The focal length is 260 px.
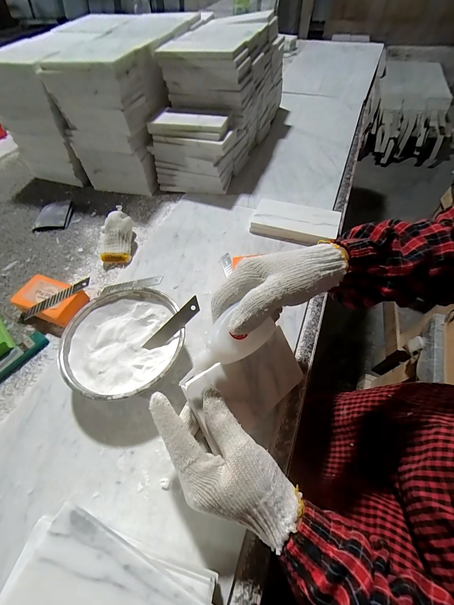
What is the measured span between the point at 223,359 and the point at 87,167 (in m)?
0.596

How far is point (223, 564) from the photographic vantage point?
0.740 ft

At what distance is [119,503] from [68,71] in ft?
2.125

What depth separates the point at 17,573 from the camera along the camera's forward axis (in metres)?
0.175

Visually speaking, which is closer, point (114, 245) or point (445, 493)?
point (445, 493)

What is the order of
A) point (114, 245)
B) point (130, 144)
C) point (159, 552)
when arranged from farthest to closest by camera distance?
point (130, 144) → point (114, 245) → point (159, 552)

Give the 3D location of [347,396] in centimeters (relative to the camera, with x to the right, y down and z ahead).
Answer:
(25.3, 20.0, 54.0)

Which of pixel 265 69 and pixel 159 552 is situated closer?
pixel 159 552

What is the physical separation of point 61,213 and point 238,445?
577mm

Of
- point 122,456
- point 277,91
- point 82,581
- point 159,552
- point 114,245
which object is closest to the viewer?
point 82,581

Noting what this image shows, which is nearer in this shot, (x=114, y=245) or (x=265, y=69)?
(x=114, y=245)

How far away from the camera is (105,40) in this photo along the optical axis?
577mm

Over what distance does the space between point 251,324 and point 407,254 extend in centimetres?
18.8

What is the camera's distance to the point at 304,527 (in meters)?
0.200

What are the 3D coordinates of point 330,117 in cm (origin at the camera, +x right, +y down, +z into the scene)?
(29.0, -51.4, 74.8)

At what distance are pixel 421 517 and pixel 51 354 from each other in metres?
0.510

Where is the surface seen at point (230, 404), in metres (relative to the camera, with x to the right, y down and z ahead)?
(0.004, 0.104, 0.255)

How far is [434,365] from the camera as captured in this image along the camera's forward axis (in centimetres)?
54.4

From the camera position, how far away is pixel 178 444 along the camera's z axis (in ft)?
0.681

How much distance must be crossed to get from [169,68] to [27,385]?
1.994 ft

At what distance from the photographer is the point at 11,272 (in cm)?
46.0

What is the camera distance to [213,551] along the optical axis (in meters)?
0.230

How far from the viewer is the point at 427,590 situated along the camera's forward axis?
188mm
